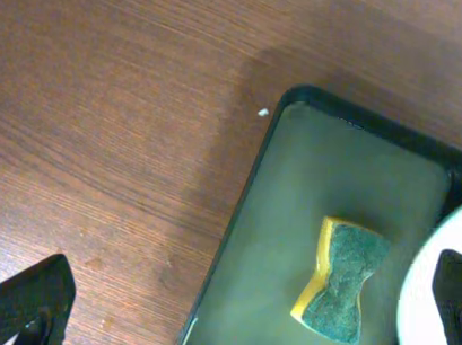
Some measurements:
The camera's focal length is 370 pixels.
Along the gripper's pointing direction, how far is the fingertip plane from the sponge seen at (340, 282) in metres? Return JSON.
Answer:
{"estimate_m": 0.061}
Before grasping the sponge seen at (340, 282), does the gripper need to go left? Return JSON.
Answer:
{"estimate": false}
